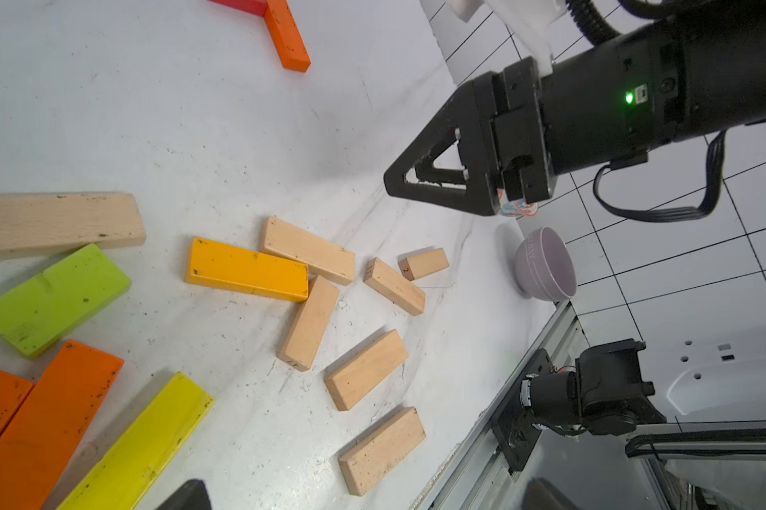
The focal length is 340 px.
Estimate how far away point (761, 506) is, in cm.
68.2
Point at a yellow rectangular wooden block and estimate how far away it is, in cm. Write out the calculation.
Pixel: (129, 464)
Edge pixels: (107, 451), (150, 487)
Size in pixels = √((150 - 107)² + (487 - 451)²) = 56 px
Real size ≈ 2.9 cm
Depth = focal length · real size / size in pixels = 340 · 2.9 / 56 = 17.6 cm
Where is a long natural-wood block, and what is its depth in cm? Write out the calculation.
Pixel: (33, 226)
Edge pixels: (30, 193), (33, 256)
Size in pixels = √((33 - 30)² + (256 - 193)²) = 63 px
Real size ≈ 3.3 cm
Depth = focal length · real size / size in pixels = 340 · 3.3 / 63 = 17.8 cm
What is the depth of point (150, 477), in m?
0.186
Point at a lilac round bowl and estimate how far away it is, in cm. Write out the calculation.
Pixel: (543, 264)
Edge pixels: (530, 233), (553, 302)
Size in pixels = √((553 - 530)² + (302 - 233)²) = 73 px
Real size ≈ 10.5 cm
Depth = focal length · real size / size in pixels = 340 · 10.5 / 73 = 48.9 cm
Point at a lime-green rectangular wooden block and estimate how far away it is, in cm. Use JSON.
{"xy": [54, 300], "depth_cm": 18.1}
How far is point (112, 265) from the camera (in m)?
0.202
